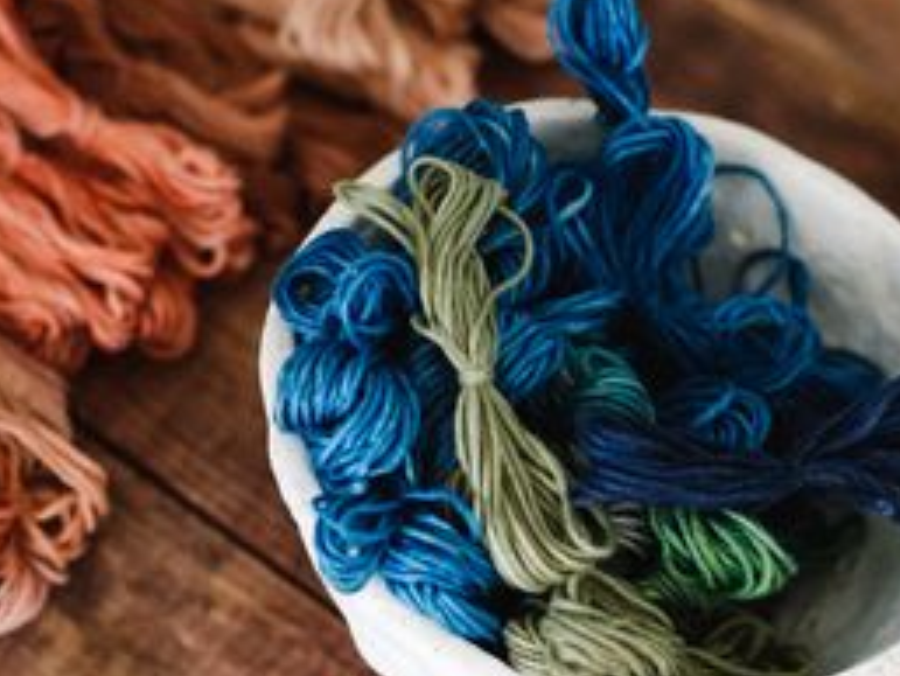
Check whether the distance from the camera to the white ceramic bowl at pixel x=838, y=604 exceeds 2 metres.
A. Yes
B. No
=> B. No
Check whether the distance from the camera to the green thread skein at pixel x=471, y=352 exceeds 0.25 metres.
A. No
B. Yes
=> B. Yes
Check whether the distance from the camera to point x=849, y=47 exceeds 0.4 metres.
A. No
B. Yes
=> B. Yes
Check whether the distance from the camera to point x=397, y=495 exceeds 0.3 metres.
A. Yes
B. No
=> A. Yes
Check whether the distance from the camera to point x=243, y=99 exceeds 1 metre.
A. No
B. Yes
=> A. No
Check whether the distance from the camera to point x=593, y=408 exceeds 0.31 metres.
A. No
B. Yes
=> B. Yes
